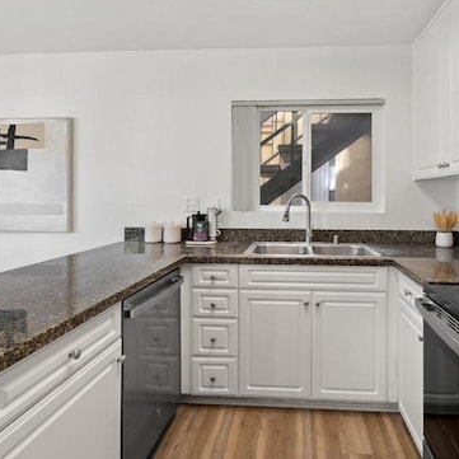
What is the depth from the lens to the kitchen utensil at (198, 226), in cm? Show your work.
Edge pixels: (197, 211), (197, 242)
Actual span across the line of sight ~ 21.2 cm
Span in the image = 242 - 211 = 31 px
Focal length ~ 380 px
Depth = focal length * actual span / span in the image = 380 * 21.2 / 31 = 259.9 cm
